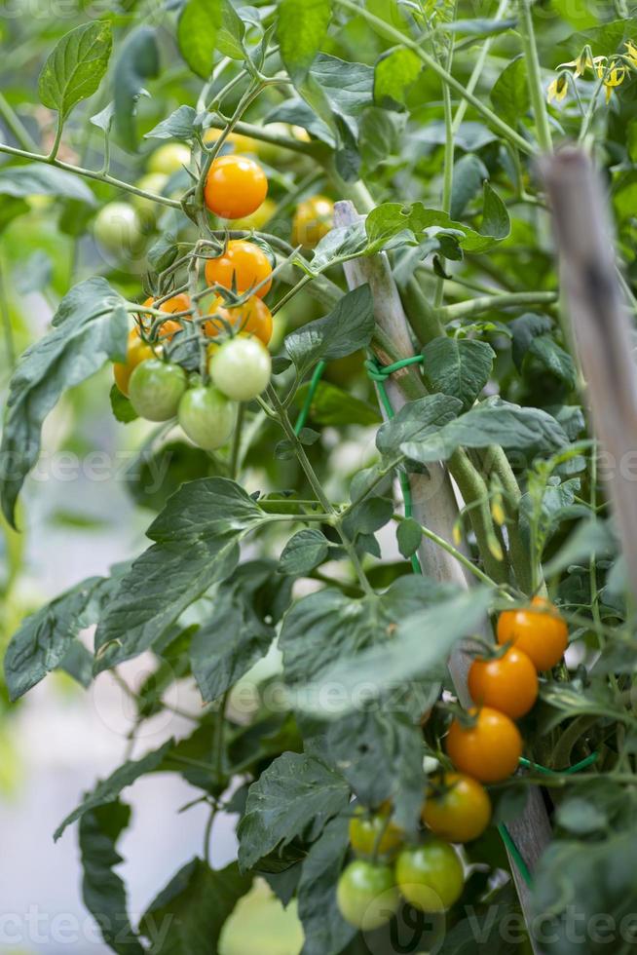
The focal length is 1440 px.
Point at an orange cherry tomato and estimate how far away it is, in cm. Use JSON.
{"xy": [536, 632], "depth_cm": 57.1}
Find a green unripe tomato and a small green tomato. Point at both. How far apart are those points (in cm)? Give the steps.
Green unripe tomato: at (430, 876), depth ~ 53.0 cm
Small green tomato: at (206, 417), depth ~ 54.8 cm
Difference across the image ~ 18.9 cm
Depth difference = 54.8 - 53.0 = 1.8 cm
Distance = sqrt(difference across the image**2 + depth difference**2) = sqrt(18.9**2 + 1.8**2) = 19.0 cm
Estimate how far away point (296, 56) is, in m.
0.629
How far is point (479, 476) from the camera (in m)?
0.683
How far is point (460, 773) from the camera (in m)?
0.562
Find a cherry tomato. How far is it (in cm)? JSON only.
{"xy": [485, 745], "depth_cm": 55.0}
